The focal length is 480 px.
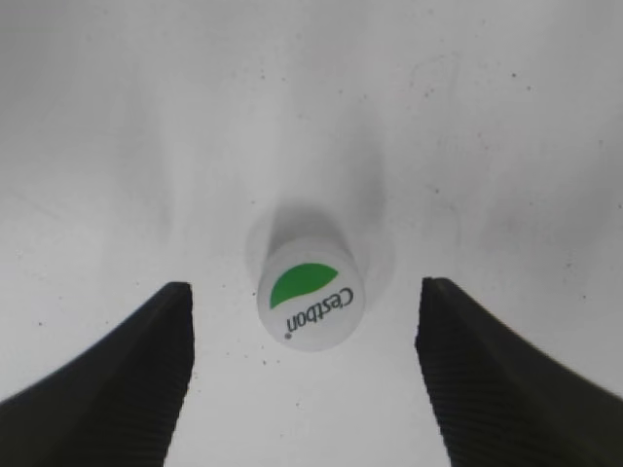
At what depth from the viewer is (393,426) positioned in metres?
0.151

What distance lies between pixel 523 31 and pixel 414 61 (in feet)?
0.095

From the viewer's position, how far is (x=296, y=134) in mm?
130

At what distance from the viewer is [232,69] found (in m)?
0.126

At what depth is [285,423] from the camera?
0.493ft

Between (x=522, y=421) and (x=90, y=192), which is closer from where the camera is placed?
(x=522, y=421)

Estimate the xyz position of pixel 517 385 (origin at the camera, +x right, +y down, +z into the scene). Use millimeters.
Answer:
(31, 26, 74)

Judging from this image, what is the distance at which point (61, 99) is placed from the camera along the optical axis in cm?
12.7

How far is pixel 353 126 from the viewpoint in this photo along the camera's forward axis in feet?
0.427

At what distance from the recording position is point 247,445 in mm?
152

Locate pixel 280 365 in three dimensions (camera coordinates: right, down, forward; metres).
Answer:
(-0.010, 0.046, 0.146)

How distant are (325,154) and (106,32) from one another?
0.065 metres

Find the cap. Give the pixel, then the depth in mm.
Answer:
(310,301), 130 mm

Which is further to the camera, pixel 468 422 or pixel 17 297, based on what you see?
pixel 17 297

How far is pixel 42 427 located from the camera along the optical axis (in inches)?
2.52

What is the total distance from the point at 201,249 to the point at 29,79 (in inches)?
2.48

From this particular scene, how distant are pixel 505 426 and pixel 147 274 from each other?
4.02 inches

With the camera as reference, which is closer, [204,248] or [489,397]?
[489,397]
